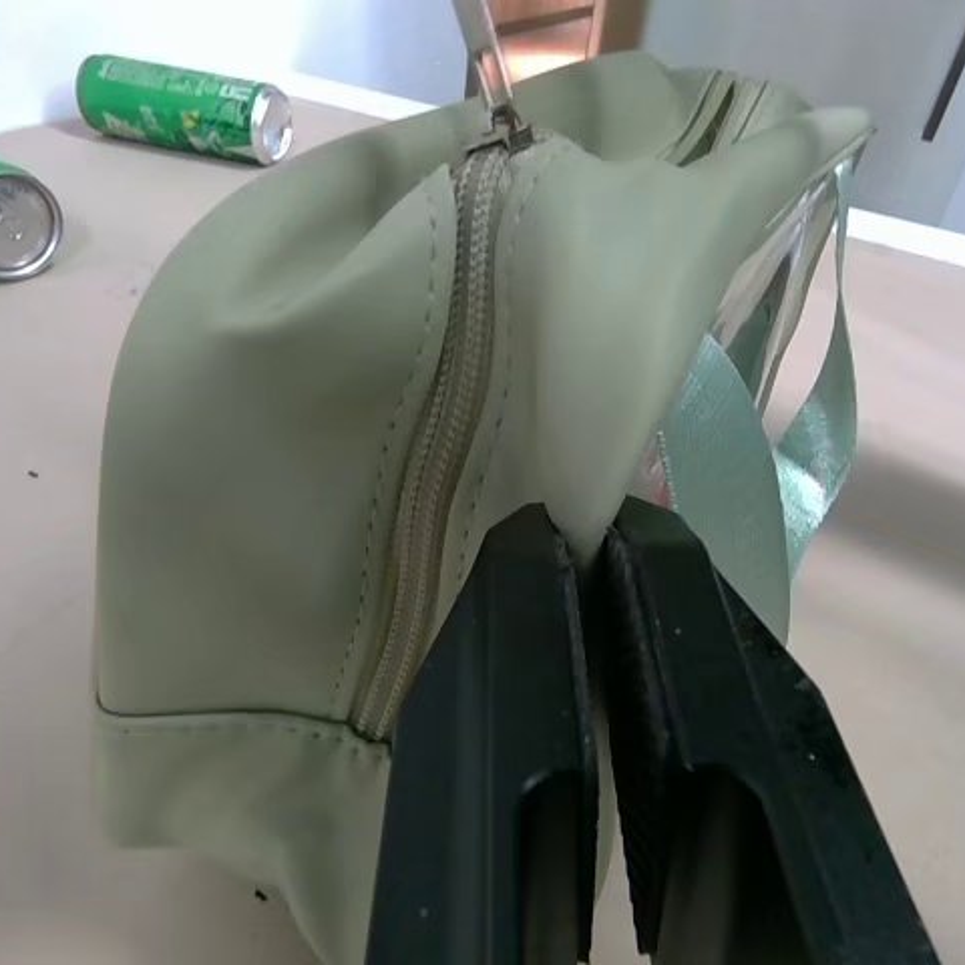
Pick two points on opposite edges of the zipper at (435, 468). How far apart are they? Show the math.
True size ~ 8.6 cm
Edges: (383, 739), (499, 137)
Apparent size = sqrt((499 - 383)**2 + (739 - 137)**2) = 613 px
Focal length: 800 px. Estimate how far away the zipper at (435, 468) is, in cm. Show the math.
Depth = focal length * true size / apparent size = 800 * 8.6 / 613 = 11.2 cm
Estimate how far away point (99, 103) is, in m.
0.562
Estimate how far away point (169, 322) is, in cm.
10.6
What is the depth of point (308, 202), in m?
0.113
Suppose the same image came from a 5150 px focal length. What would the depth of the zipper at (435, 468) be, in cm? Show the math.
Depth = focal length * true size / apparent size = 5150 * 8.6 / 613 = 72.3 cm
